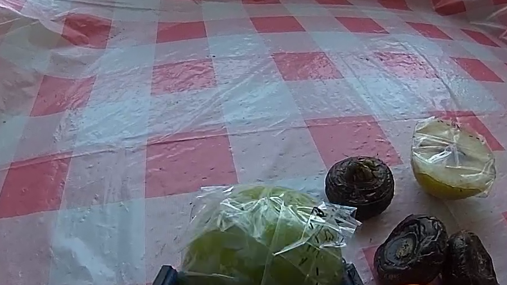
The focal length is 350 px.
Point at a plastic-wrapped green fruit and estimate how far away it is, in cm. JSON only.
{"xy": [261, 259], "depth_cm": 9.8}
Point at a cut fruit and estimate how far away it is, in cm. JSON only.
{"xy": [452, 161], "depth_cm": 18.6}
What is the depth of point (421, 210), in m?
0.197
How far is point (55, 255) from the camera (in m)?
0.168
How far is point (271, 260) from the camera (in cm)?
9.8
